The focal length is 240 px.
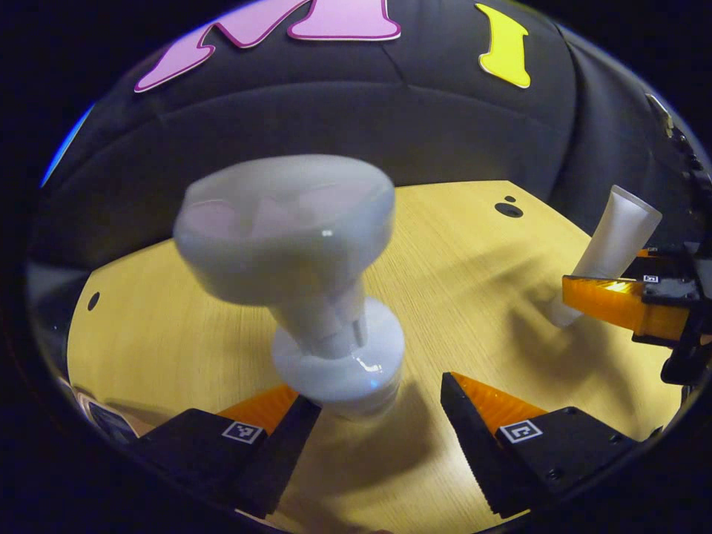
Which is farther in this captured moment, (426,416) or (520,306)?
(520,306)

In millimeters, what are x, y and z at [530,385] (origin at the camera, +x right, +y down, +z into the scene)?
(159, 127, 153)

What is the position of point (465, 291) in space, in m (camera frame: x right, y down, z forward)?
(0.122, 0.032, 0.249)

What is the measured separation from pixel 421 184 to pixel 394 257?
0.748 feet

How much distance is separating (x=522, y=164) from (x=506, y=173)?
2.21 inches

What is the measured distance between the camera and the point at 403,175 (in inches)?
15.88

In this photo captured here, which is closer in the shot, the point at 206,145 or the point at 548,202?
the point at 206,145

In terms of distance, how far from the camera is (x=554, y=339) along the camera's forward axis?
7.12 inches

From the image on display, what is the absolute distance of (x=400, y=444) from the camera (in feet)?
0.451

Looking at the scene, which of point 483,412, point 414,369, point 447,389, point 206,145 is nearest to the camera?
point 483,412

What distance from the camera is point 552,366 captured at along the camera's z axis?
159 millimetres

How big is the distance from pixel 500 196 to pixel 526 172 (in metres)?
0.159

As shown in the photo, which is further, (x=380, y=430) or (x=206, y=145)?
(x=206, y=145)

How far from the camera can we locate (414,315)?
0.235 m

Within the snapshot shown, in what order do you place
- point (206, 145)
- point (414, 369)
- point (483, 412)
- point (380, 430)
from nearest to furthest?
point (483, 412) < point (380, 430) < point (414, 369) < point (206, 145)

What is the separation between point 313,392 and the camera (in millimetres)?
71

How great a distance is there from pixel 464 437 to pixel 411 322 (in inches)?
6.28

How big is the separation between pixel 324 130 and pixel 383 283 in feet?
0.856

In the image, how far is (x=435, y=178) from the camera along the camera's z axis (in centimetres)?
42.1

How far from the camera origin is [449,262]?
0.935 feet

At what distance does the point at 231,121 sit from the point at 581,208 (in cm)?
84.8

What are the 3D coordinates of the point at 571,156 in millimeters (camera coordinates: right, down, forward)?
(583, -366, 387)

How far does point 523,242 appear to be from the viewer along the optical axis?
30.1cm
